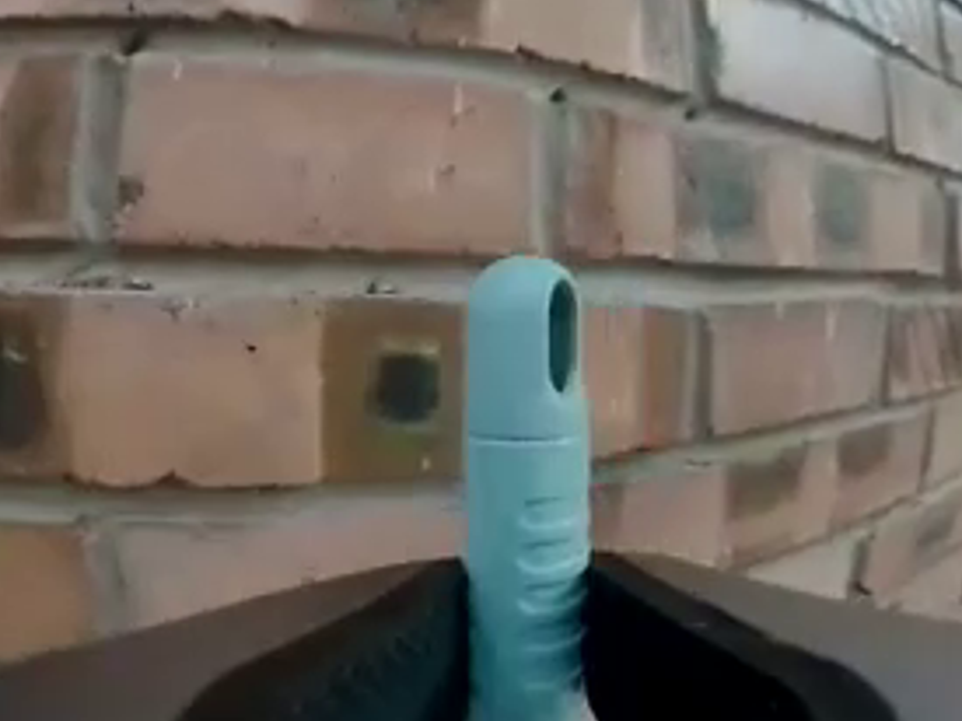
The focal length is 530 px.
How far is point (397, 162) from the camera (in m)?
0.138
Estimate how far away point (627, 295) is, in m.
0.167
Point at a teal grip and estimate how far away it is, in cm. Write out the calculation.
Position in the image: (519, 390)
Edge pixels: (467, 523), (589, 523)
Span in the image = 589 - 467 = 122 px
Real span ≈ 2.3 cm
Depth = focal length × real span / span in the image = 530 × 2.3 / 122 = 10.0 cm
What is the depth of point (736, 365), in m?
0.186
